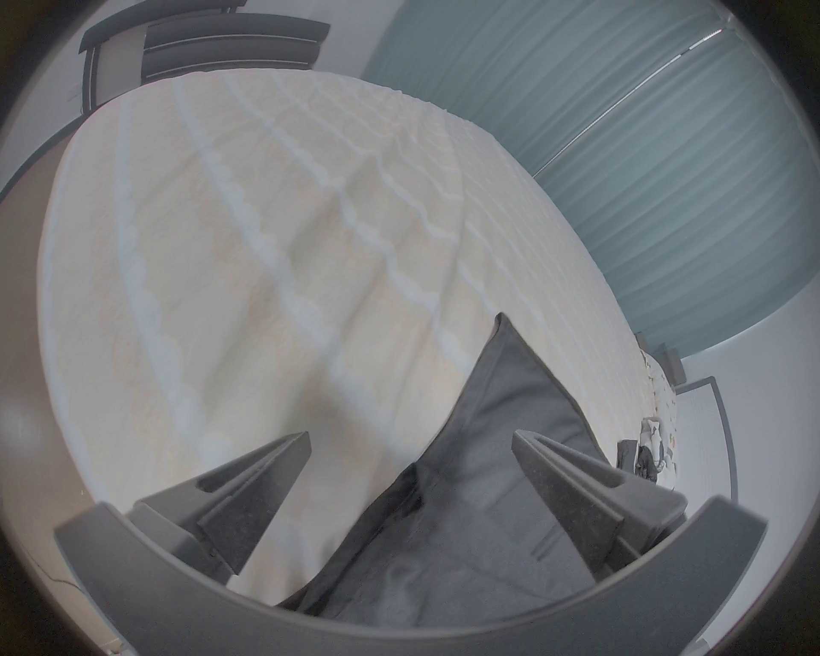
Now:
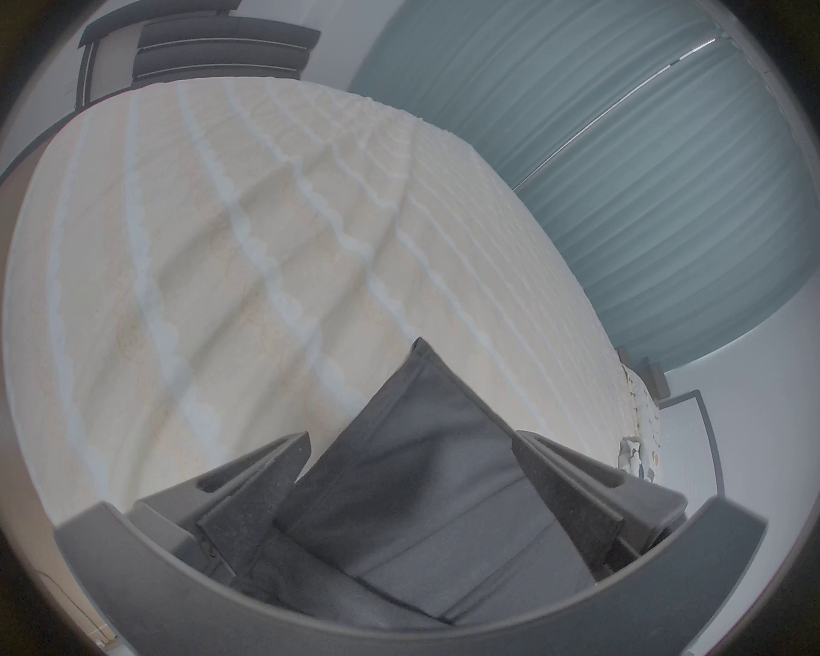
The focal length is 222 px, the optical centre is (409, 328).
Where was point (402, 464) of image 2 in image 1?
[505, 413]
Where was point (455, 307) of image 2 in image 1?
[516, 288]
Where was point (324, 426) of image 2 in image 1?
[452, 383]
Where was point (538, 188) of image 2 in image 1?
[556, 176]
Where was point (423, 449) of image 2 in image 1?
[516, 402]
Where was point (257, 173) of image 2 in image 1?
[344, 162]
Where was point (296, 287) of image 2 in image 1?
[409, 267]
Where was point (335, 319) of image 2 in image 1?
[443, 295]
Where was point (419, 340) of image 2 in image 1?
[501, 314]
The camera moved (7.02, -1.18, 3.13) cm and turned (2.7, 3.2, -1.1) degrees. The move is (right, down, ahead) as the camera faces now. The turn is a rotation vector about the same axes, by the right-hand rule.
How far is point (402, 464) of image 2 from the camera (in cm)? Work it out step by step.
Same point in image 1: (505, 413)
Lens distortion: too large to triangulate
Depth by eye: about 13.0 cm
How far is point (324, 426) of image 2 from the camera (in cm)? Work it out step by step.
Same point in image 1: (452, 383)
Lens distortion: too large to triangulate
Depth by eye: about 11.9 cm
